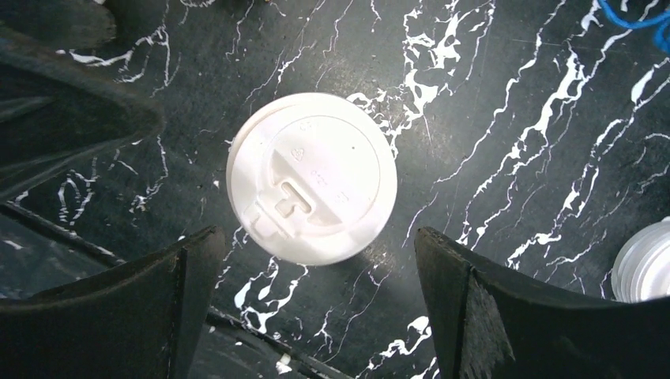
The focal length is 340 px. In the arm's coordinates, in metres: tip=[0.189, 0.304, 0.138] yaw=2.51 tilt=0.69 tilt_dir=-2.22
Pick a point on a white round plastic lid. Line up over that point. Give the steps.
White round plastic lid: at (313, 179)
Going straight down, the gripper lands at: (318, 219)
Gap right in the image ≈ -0.002 m
Gap up in the image ≈ 0.020 m
Image right, in the arm's axes = (cos(yaw), sin(yaw)) = (cos(2.51), sin(2.51)) = (-0.807, 0.590)
Image up, in the arm's axes = (-sin(yaw), cos(yaw)) = (-0.590, -0.807)
Move = gap right × image right + gap up × image up = -0.002 × (-0.807, 0.590) + 0.020 × (-0.590, -0.807) = (-0.010, -0.017) m
New position = tip + move = (0.189, 0.304) + (-0.010, -0.017) = (0.179, 0.287) m
Length of the move = √((-0.010)² + (-0.017)²) = 0.01972 m
Lined up before moving (within 0.02 m)? 0.01972 < 0.02, so yes
